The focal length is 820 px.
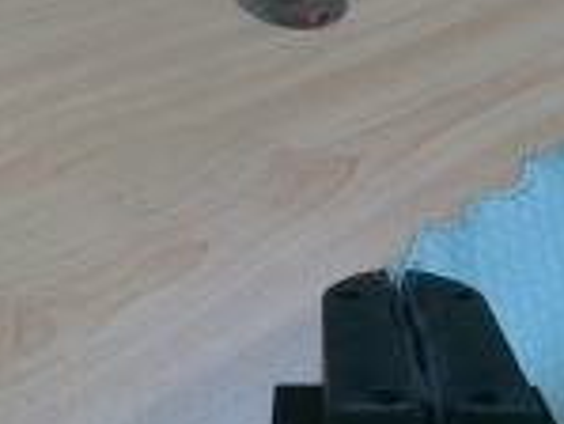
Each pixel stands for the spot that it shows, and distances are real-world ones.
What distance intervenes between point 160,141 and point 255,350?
87 millimetres

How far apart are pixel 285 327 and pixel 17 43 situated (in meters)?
0.150

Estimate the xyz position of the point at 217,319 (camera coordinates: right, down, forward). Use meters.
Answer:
(-0.018, 0.031, 0.237)

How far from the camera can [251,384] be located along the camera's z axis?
22.4cm

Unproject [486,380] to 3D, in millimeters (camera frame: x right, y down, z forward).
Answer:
(21, 17, 82)

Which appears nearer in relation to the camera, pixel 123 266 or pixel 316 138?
pixel 123 266

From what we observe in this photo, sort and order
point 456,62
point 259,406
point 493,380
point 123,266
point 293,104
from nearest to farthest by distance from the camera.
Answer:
point 493,380 → point 259,406 → point 123,266 → point 293,104 → point 456,62

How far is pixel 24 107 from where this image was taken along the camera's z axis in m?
0.284

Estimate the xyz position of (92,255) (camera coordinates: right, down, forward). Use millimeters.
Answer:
(-56, 13, 246)

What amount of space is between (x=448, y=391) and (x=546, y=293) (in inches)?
2.12

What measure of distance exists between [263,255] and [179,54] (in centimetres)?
9.9

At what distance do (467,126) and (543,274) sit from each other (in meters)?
0.193

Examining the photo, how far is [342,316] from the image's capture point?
0.322 feet

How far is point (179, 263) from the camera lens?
9.82 inches

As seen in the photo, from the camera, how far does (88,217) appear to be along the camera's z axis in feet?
0.840

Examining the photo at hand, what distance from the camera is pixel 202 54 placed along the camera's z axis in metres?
0.318

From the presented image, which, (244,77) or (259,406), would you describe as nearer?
(259,406)

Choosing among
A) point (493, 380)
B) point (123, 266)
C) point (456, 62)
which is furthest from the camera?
point (456, 62)

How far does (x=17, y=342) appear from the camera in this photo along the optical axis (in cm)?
22.2

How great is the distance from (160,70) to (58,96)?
0.039 meters

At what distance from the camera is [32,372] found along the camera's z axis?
8.52 inches

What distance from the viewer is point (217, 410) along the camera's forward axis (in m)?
0.217

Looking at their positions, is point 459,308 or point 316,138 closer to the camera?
point 459,308
